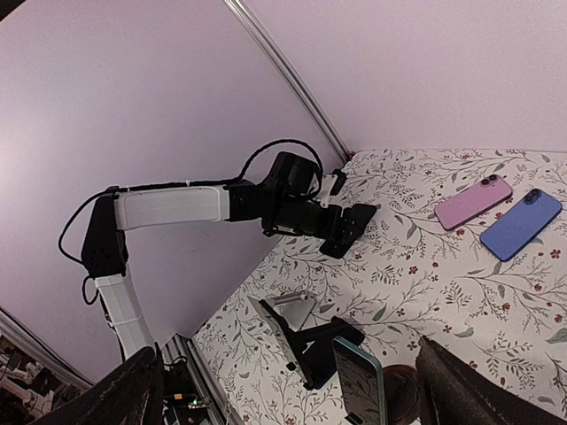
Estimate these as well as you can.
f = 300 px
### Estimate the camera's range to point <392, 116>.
682 millimeters

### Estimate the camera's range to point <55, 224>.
565 millimeters

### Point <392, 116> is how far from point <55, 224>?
851 millimeters

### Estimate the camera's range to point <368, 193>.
700 millimeters

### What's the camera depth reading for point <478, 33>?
374 millimeters

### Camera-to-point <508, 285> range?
329 millimeters

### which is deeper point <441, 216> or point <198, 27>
point <198, 27>

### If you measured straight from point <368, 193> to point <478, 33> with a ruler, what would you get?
435 millimeters

